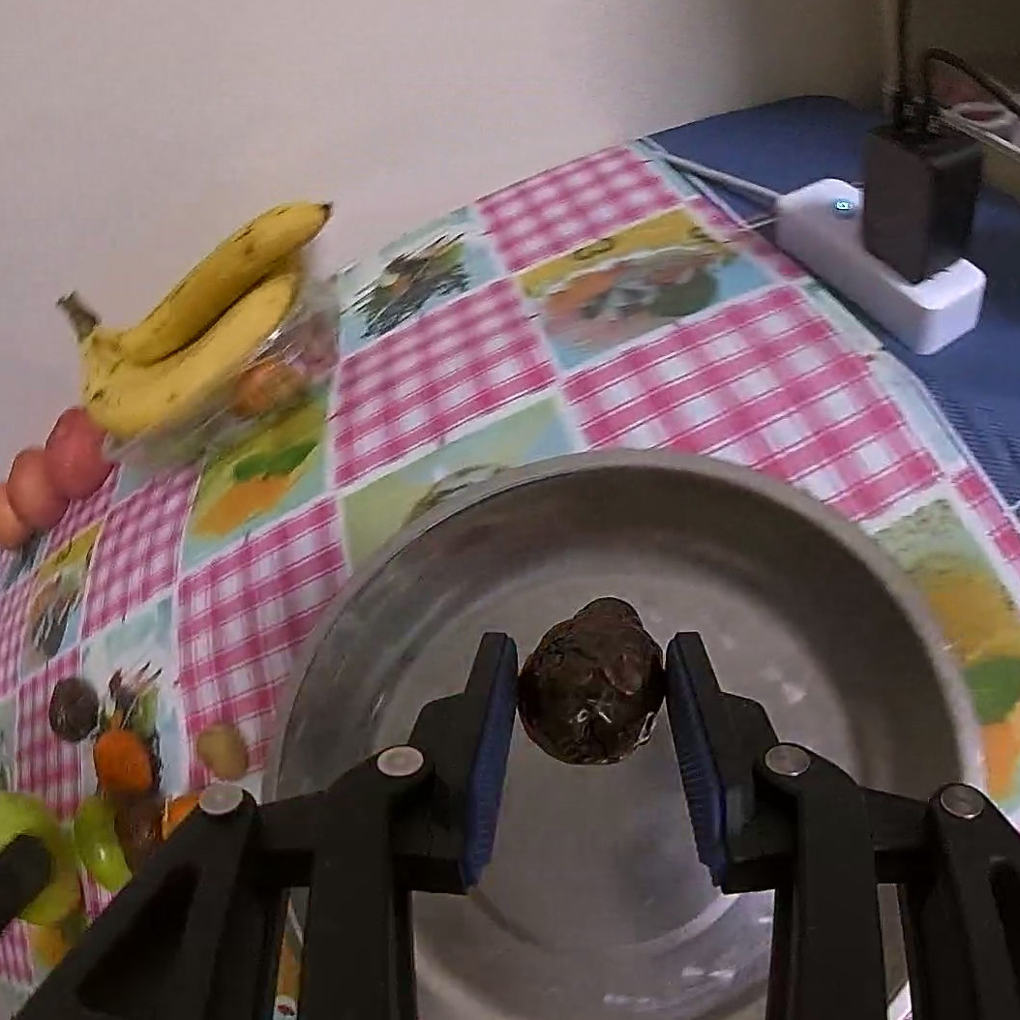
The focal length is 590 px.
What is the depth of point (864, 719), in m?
0.162
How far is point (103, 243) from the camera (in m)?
0.329
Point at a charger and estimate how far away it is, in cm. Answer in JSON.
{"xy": [897, 250], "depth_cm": 22.0}
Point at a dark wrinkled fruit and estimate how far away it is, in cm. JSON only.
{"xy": [589, 695], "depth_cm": 10.5}
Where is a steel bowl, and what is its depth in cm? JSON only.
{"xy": [490, 550], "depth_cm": 22.3}
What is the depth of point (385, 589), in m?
0.215
